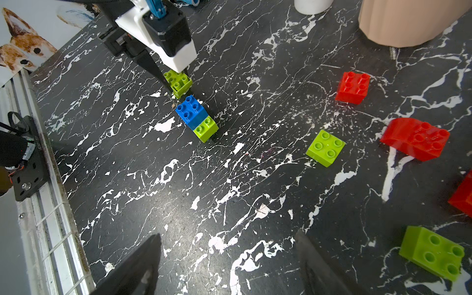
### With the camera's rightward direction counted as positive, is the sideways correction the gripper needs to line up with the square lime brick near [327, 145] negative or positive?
positive

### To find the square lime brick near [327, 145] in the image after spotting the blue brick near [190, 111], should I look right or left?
right

